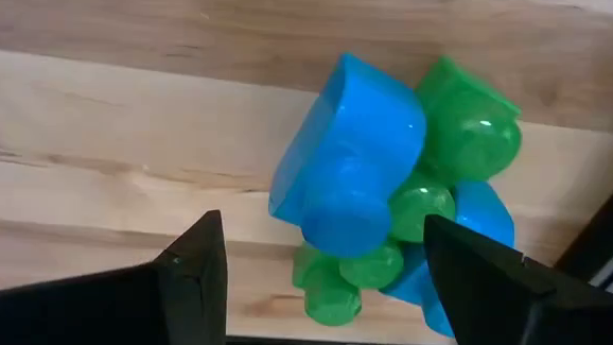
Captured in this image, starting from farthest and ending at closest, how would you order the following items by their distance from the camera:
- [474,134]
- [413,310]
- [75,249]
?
[413,310] > [75,249] > [474,134]

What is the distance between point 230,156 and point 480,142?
0.329ft

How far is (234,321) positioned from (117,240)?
0.093 meters

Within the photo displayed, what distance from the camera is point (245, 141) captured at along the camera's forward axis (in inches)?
5.85

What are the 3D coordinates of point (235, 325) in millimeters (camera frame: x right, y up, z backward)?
(-47, -103, -236)

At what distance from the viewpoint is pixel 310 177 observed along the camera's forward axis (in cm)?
10.4

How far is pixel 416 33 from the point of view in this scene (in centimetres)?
11.9

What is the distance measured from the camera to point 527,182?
15.7cm

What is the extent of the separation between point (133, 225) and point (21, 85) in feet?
0.254

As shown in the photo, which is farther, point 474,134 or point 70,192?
point 70,192

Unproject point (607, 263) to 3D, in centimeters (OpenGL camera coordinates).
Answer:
(15.1, -4.6, -16.4)

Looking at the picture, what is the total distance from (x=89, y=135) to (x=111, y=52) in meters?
0.041

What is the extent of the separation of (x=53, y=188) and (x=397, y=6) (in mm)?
170

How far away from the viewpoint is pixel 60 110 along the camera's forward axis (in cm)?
14.2

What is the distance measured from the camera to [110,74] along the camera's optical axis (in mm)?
132

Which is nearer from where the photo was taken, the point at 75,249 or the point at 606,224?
the point at 606,224

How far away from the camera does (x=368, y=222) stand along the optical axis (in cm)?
9.7

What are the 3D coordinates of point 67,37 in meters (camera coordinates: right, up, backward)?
(-0.084, 0.047, -0.125)

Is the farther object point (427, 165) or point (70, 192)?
point (70, 192)

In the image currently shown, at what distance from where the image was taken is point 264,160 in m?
0.154

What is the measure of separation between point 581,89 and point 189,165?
0.166 metres

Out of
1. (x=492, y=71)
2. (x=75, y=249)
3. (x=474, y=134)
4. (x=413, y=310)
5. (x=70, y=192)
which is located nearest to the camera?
(x=474, y=134)

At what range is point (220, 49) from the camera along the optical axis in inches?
4.93
